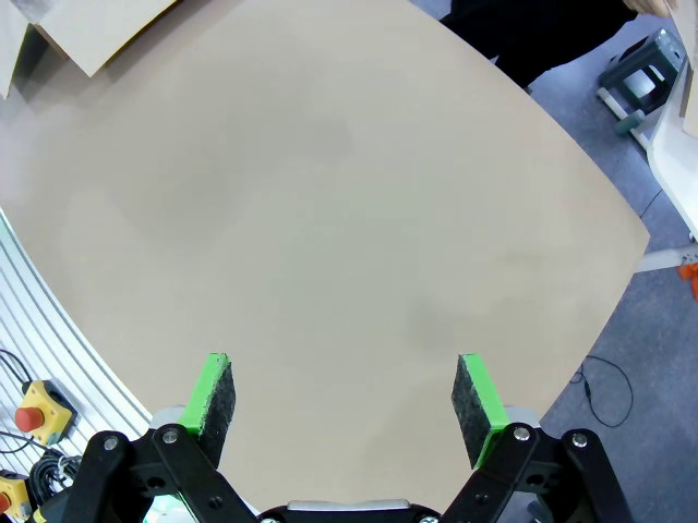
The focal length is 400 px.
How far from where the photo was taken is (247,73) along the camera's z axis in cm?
41.8

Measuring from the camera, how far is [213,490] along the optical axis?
0.241 ft

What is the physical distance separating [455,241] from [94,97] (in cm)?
49.7

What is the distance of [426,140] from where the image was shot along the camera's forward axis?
43.4 centimetres

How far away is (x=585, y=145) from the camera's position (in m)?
1.434

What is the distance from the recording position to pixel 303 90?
0.427 meters

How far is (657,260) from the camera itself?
72.4cm

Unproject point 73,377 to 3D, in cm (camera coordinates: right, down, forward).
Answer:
(-44.7, 17.5, 51.2)

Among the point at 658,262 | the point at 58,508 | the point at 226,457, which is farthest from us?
the point at 658,262

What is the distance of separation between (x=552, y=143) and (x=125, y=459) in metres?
0.533

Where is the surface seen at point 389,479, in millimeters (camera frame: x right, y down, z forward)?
(44, 231, 390)

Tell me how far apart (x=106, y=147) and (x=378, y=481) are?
50.7 cm

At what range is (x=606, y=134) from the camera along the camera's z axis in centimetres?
145.3

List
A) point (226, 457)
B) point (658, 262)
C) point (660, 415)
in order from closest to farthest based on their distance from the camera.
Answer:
1. point (226, 457)
2. point (658, 262)
3. point (660, 415)

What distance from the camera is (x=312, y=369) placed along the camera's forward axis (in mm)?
398

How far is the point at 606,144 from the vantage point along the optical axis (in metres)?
1.446

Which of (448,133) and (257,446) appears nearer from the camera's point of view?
(257,446)

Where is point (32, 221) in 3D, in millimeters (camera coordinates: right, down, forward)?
(-411, -62, 389)

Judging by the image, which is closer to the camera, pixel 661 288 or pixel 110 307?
pixel 110 307

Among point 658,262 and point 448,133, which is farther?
point 658,262

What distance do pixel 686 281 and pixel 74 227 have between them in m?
2.254

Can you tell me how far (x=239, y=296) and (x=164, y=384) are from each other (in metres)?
0.130

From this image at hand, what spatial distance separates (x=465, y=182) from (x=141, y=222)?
372mm
